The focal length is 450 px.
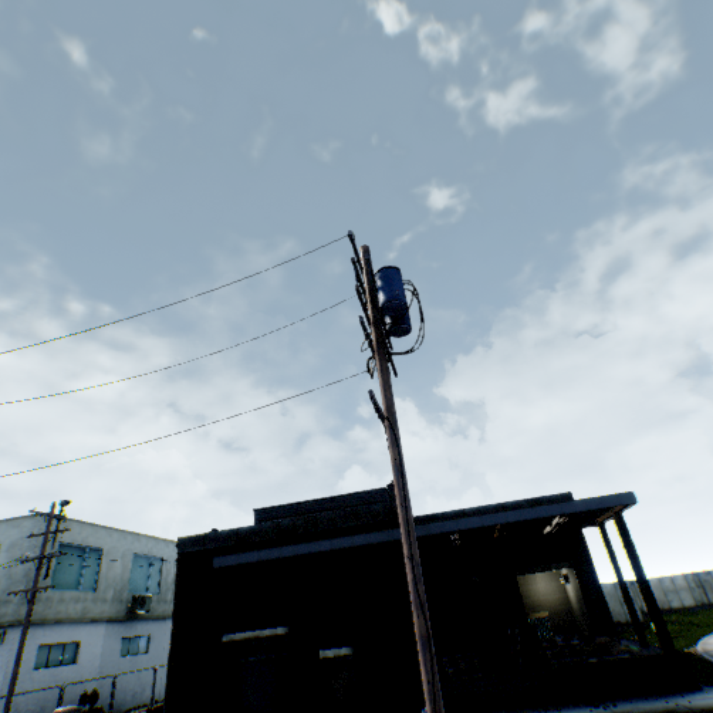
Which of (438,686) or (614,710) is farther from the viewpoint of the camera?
(614,710)

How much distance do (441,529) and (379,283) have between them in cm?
1199

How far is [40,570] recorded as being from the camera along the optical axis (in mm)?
22158

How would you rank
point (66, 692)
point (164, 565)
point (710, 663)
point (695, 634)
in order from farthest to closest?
point (164, 565)
point (695, 634)
point (66, 692)
point (710, 663)

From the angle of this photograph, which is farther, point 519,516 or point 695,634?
point 695,634

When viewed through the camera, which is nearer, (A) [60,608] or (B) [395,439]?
(B) [395,439]

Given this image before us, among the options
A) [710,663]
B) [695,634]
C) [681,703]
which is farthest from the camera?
[695,634]

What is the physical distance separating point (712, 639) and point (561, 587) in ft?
26.9

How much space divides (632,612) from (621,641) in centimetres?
363

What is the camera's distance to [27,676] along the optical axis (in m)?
22.9

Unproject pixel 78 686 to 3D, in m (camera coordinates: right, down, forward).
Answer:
(-15.06, 18.06, 25.64)

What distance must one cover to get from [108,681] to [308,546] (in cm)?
1992

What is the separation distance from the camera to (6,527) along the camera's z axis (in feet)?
83.1

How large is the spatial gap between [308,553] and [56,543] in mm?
16891

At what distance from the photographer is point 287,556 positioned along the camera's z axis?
1790 cm

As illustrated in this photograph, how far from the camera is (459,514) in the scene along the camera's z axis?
72.7 feet

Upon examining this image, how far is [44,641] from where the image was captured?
24.1 meters

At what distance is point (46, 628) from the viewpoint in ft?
79.9

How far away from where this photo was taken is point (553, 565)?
2031 cm

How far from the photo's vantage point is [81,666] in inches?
1025

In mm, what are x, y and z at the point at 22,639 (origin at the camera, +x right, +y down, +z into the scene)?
(-14701, 12557, 20757)

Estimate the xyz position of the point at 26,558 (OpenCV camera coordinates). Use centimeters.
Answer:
(-1579, 978, 2246)

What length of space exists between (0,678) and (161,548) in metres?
12.7
